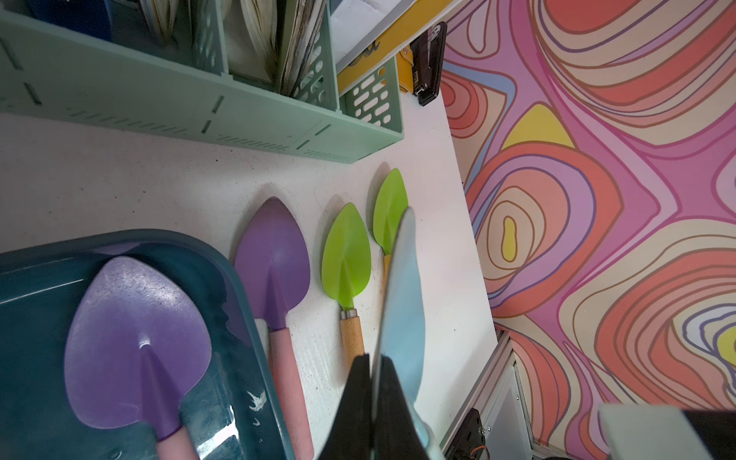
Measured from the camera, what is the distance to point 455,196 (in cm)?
49.7

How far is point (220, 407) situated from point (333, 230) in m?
0.172

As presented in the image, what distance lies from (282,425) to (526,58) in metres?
0.593

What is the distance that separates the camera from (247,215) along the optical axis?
0.235 metres

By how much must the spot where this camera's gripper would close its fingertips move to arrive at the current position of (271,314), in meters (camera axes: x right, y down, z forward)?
(-0.089, 0.024, 0.140)

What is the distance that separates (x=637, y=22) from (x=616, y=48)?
0.098 feet

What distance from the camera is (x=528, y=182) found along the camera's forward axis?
49.4 centimetres

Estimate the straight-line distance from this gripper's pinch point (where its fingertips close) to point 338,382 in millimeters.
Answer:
218

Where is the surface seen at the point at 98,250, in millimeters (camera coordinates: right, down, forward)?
(-134, 11, 127)

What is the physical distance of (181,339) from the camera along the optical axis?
185 mm

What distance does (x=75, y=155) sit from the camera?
165mm

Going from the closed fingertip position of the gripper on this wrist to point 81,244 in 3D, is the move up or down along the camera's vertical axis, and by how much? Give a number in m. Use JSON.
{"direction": "up", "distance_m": 0.042}

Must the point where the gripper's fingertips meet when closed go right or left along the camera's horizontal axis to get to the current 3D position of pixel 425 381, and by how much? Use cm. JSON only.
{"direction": "right", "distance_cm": 8.3}

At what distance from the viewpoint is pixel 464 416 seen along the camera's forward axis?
0.436 metres

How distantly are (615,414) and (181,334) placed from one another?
23.9cm

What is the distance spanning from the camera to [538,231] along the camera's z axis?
0.503 m

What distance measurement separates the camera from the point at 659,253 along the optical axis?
393 mm

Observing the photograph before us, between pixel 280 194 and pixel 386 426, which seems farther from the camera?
pixel 280 194

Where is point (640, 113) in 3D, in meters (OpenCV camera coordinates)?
(0.394, -0.153, 0.371)

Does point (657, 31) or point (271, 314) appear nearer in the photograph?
point (271, 314)

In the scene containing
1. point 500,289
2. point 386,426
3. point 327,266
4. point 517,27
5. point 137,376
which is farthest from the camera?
point 500,289

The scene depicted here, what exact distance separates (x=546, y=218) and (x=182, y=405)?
22.77 inches

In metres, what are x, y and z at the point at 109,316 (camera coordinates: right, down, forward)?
(-0.163, 0.053, 0.161)

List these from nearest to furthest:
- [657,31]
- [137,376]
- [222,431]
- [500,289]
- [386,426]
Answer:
[386,426] → [137,376] → [222,431] → [657,31] → [500,289]

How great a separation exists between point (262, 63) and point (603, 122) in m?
0.493

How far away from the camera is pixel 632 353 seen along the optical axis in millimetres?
449

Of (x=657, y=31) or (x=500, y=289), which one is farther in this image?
(x=500, y=289)
